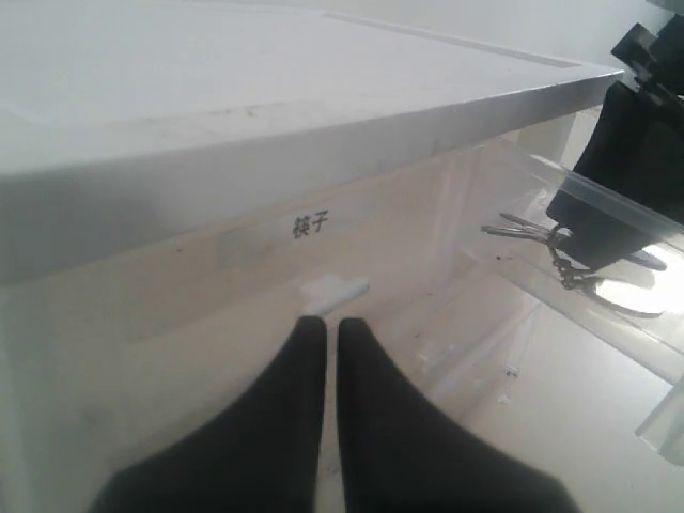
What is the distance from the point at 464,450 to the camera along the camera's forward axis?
0.065 m

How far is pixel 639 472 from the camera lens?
345 mm

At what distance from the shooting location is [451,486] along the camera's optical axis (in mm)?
54

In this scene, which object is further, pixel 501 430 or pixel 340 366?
pixel 501 430

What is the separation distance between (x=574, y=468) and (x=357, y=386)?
1.063ft

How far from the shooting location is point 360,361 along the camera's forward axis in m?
0.093

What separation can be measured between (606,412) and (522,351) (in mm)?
77

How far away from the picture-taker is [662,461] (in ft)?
1.167

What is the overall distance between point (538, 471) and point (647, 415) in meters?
0.119

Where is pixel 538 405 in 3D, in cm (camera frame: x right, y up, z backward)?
(14.6, -12.8, -39.1)

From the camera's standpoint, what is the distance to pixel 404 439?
6.8cm

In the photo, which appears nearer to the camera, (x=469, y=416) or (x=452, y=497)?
(x=452, y=497)

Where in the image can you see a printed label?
(308, 227)

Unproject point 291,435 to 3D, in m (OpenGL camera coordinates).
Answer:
(-0.006, -0.026, -0.069)

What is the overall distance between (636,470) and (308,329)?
1.117 feet

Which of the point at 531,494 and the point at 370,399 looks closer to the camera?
the point at 531,494

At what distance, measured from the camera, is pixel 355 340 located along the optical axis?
102 millimetres

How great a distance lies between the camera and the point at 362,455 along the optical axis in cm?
6.2
